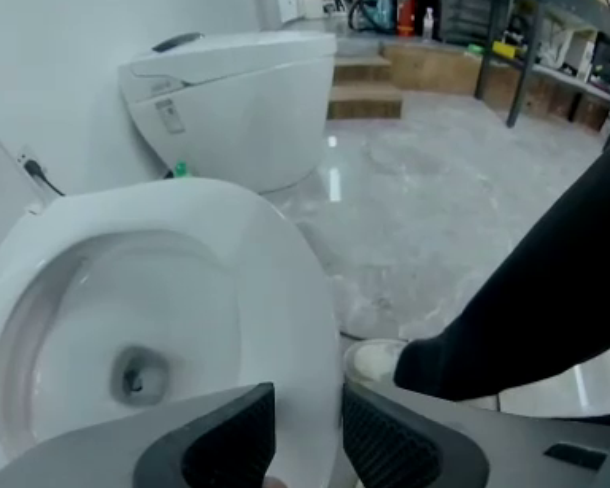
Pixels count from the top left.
Operator: Which has the lower depth value, the surface at x=467, y=180 or the surface at x=369, y=340?
Robot: the surface at x=369, y=340
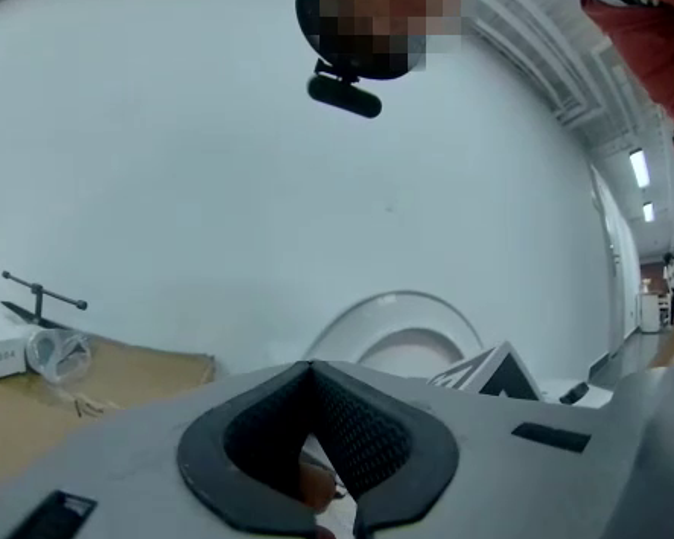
Operator: Which has the lower depth value, the surface at x=397, y=133 or the surface at x=476, y=64?
Robot: the surface at x=397, y=133
